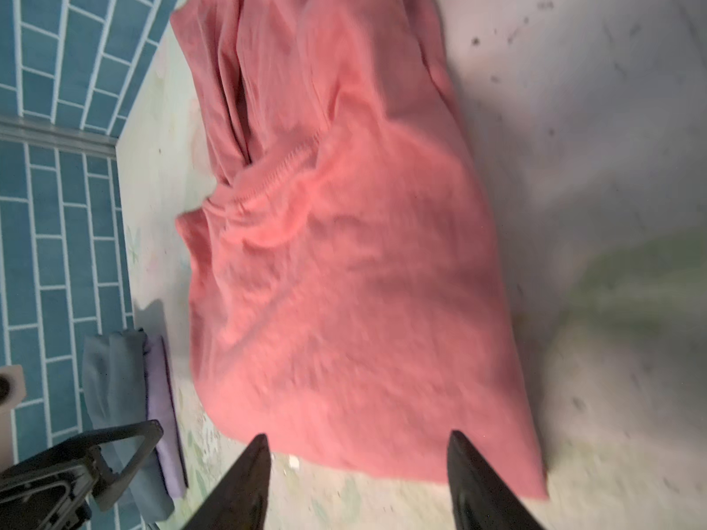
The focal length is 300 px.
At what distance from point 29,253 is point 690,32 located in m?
0.838

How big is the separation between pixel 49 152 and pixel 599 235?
2.854 ft

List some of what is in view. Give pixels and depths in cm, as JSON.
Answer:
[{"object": "slate grey t-shirt", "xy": [115, 376], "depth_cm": 41.8}]

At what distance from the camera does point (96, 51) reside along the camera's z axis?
0.453 meters

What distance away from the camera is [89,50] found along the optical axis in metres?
0.449

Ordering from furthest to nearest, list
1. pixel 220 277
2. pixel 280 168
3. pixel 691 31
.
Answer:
pixel 220 277, pixel 280 168, pixel 691 31

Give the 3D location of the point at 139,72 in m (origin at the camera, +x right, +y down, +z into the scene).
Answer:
(-0.353, -0.296, 0.500)

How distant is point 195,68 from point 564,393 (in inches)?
15.26

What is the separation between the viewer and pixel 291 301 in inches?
6.60

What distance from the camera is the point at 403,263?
0.126 m

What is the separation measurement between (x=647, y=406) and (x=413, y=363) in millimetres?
80

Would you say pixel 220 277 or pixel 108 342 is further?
pixel 108 342

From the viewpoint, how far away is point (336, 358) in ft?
0.474

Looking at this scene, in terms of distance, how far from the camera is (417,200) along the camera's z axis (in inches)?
5.07

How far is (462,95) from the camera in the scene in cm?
14.0

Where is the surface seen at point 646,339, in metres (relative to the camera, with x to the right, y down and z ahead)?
(0.100, 0.024, 0.101)

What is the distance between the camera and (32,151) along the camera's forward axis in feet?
1.898
